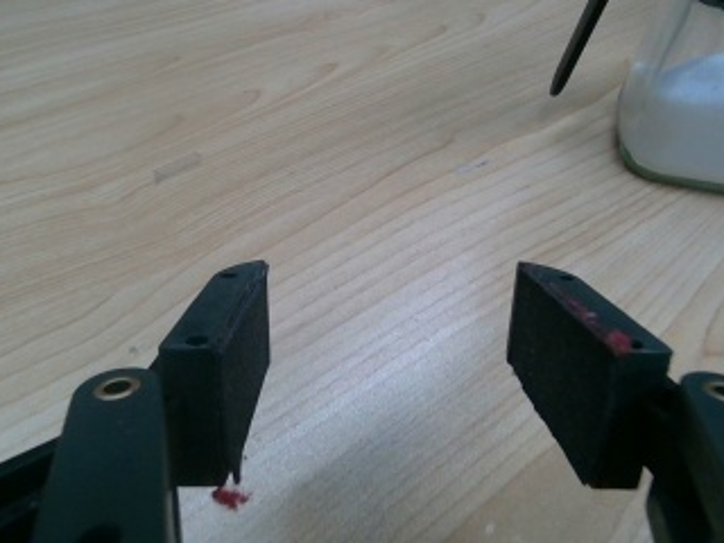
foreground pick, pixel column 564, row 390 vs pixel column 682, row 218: Pixel column 564, row 390
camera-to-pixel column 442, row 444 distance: 12.9 cm
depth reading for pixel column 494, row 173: 20.8 cm
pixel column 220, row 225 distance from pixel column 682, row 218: 17.6 cm
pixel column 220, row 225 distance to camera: 18.4 cm
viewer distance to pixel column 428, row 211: 19.2 cm
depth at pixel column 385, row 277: 16.8 cm
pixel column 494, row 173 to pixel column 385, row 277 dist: 7.6 cm
